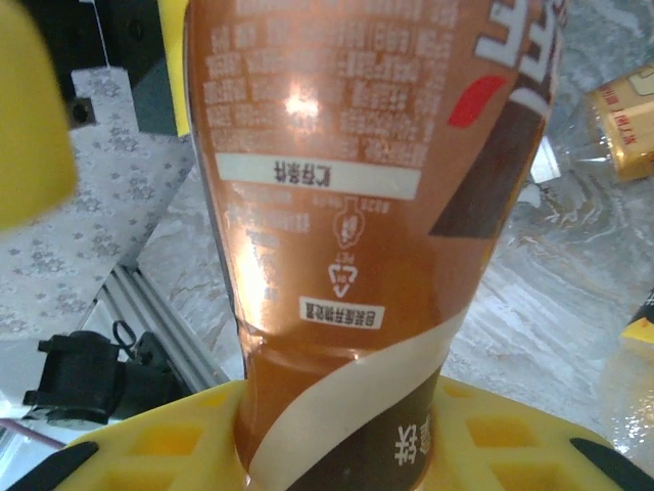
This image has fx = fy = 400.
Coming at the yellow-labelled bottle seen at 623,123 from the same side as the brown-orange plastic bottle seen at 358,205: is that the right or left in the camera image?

Left

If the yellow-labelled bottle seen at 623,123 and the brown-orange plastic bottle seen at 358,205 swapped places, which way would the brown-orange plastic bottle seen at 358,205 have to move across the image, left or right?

Right

